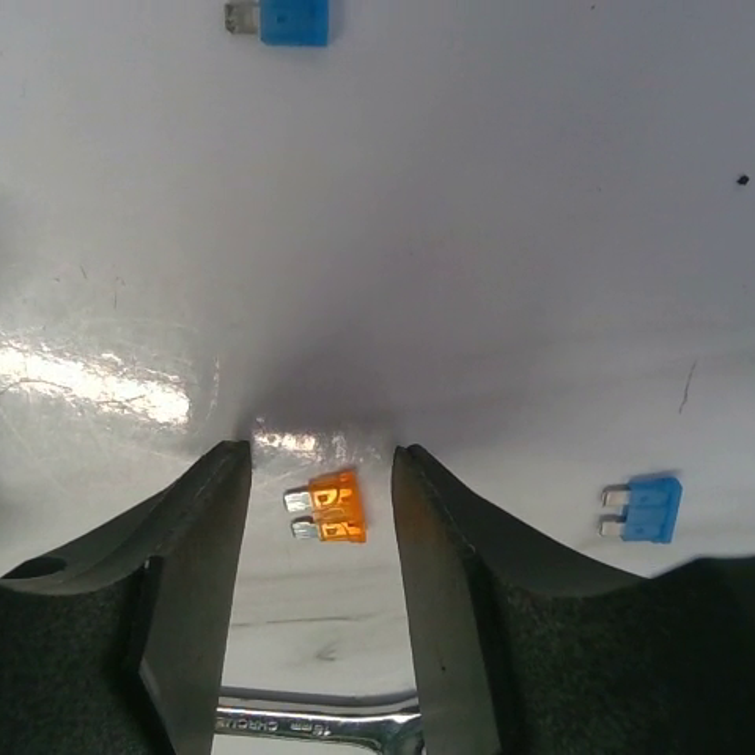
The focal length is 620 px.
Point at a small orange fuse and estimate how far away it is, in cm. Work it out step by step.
Position in the image: (329, 502)
Edge pixels: (293, 521), (360, 504)
Apparent size = √((360 − 293)² + (521 − 504)²) = 69 px
Actual size ≈ 1.8 cm
Depth = focal length × actual size / apparent size = 620 × 1.8 / 69 = 16.2 cm
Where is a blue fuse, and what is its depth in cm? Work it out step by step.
Position in the image: (269, 24)
Edge pixels: (225, 23), (329, 23)
Apparent size = 329 − 225 = 104 px
Actual size ≈ 1.9 cm
Depth = focal length × actual size / apparent size = 620 × 1.9 / 104 = 11.3 cm
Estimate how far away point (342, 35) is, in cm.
11.2
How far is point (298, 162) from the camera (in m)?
0.12
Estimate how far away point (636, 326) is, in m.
0.14
